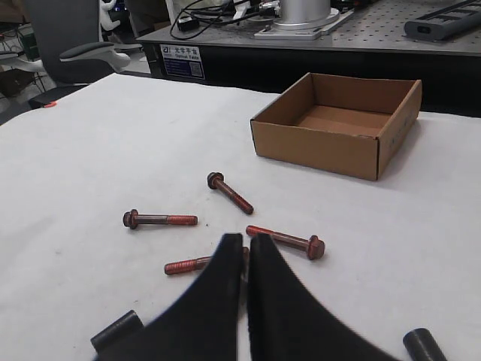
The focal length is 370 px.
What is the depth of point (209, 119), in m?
0.563
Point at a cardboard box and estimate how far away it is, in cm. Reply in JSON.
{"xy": [340, 124], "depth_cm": 47.8}
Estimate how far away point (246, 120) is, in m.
0.537
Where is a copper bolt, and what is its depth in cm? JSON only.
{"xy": [132, 218], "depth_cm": 36.5}
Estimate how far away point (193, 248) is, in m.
0.336
